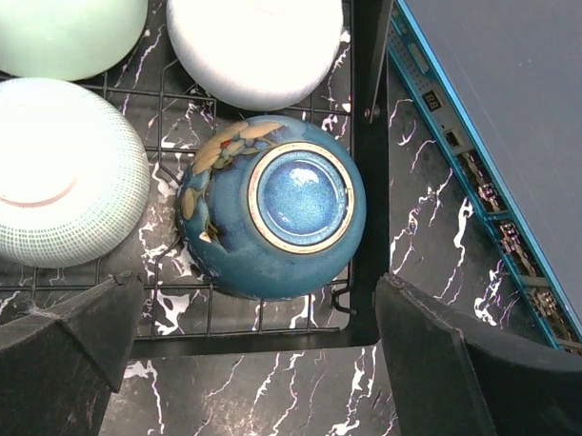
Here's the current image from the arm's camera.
Operator: How far should you strafe to line up with the dark teal bowl at (272, 204)? No need to be exact.
Robot: right 6 mm
